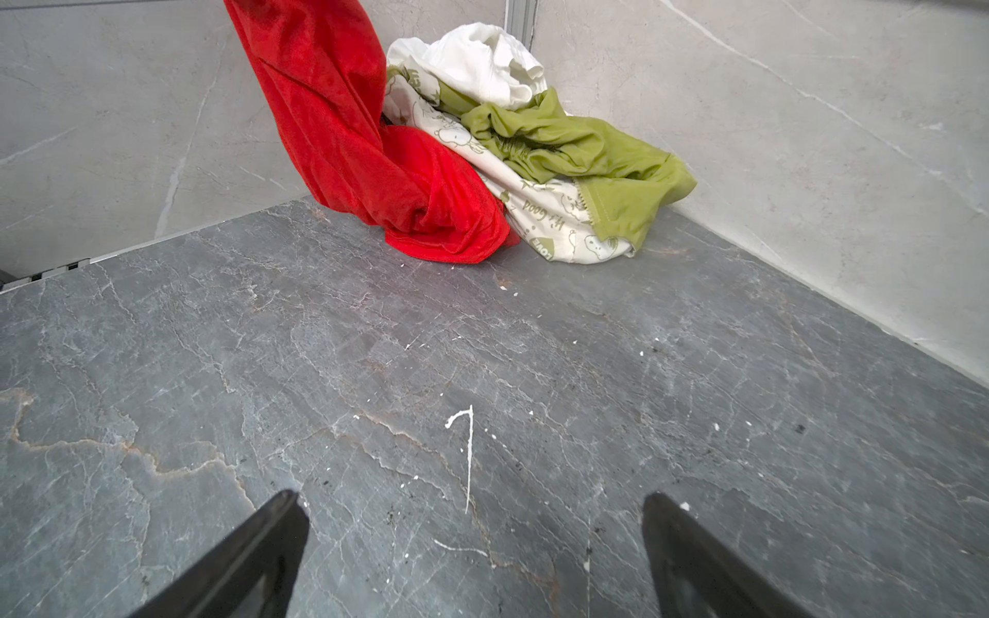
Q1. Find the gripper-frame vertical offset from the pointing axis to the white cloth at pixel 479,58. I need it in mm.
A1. Go 137 millimeters up.

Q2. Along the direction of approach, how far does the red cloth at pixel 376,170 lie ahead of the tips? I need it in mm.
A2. About 235 millimeters, forward only.

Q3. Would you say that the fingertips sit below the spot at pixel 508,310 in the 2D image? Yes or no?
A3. Yes.

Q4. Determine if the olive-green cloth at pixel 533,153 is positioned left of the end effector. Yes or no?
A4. no

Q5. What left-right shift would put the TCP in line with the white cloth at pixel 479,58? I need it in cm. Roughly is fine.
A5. It comes to 1 centimeter right.

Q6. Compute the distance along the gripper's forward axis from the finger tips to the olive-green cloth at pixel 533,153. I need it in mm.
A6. 272 millimeters more.

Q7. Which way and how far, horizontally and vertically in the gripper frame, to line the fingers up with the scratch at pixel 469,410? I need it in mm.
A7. To center the scratch at pixel 469,410 on the tool axis, the gripper moves 1 millimeter left and 96 millimeters down.

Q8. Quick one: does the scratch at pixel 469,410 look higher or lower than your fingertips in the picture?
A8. The scratch at pixel 469,410 is higher in the picture.

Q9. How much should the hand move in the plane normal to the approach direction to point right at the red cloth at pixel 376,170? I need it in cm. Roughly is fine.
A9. It's 7 centimeters left and 6 centimeters up in the gripper's frame.

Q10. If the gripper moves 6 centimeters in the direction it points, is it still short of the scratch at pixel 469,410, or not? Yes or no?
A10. yes

